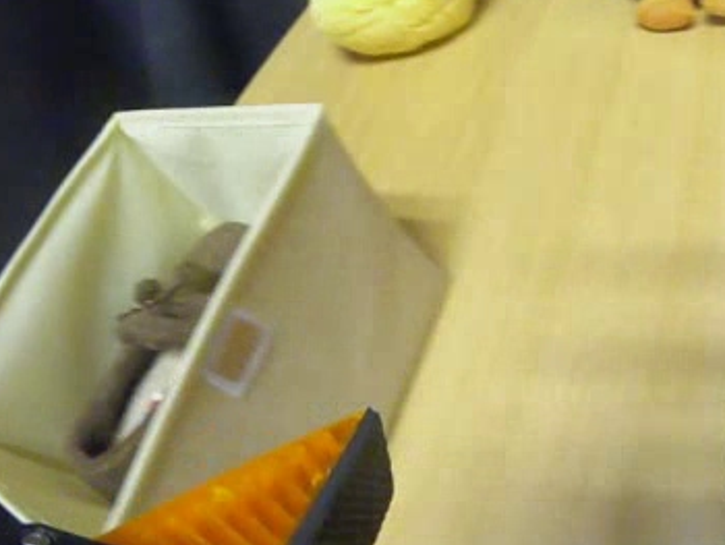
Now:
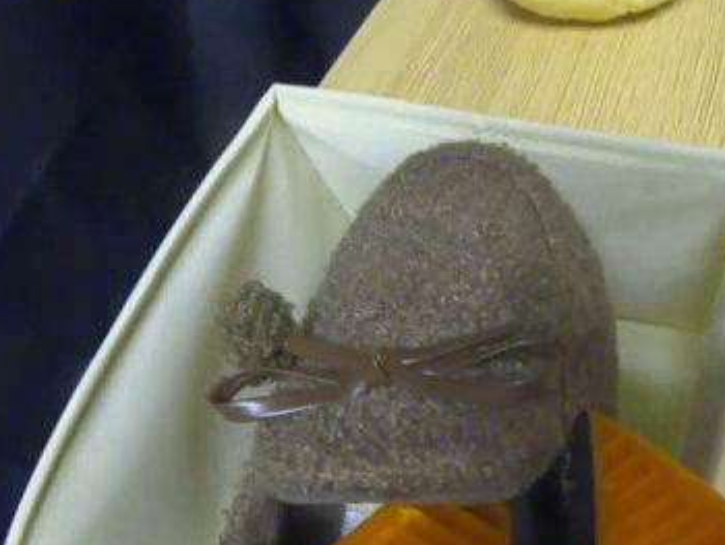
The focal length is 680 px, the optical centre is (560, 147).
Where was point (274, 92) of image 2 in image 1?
[116, 117]
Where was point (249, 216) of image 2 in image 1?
[105, 206]
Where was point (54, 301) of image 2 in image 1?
hidden
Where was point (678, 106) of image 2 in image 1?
[453, 107]
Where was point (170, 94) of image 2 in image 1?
hidden
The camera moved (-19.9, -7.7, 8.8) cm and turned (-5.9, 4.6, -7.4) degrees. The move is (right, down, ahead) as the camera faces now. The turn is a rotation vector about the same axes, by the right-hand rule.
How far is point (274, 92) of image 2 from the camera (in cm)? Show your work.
Match in image 1: (116, 117)
Lens distortion: too large to triangulate
Depth ≈ 27.0 cm
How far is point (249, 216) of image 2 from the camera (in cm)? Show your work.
Match in image 1: (105, 206)
Lens distortion: too large to triangulate
Depth ≈ 26.7 cm
